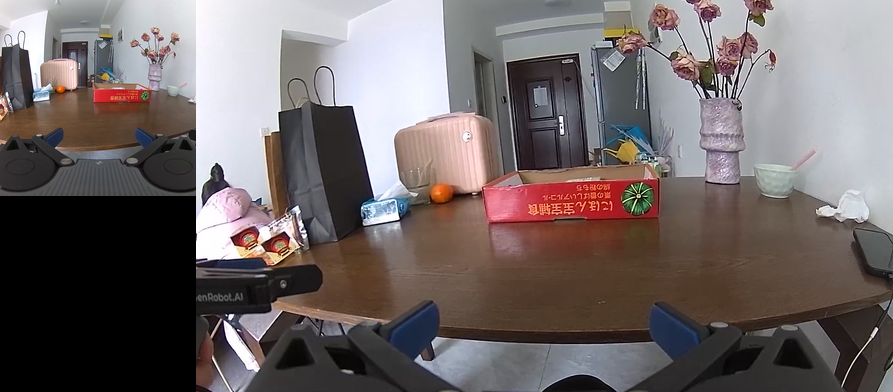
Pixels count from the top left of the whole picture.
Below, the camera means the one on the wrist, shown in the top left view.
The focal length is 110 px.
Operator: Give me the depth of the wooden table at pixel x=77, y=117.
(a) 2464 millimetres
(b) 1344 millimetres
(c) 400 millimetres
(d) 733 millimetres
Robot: (c) 400 millimetres
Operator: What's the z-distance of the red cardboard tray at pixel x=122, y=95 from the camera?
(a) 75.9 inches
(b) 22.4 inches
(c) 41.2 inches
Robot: (b) 22.4 inches
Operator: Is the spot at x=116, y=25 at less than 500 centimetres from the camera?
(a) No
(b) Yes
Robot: (b) Yes
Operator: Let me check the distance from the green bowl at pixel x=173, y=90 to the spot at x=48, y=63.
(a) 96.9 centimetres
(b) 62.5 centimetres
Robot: (a) 96.9 centimetres
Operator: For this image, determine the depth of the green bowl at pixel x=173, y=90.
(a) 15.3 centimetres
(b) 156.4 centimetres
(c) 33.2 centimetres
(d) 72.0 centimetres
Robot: (d) 72.0 centimetres
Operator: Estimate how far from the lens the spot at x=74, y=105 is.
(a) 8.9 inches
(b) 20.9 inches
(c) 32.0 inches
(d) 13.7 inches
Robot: (b) 20.9 inches
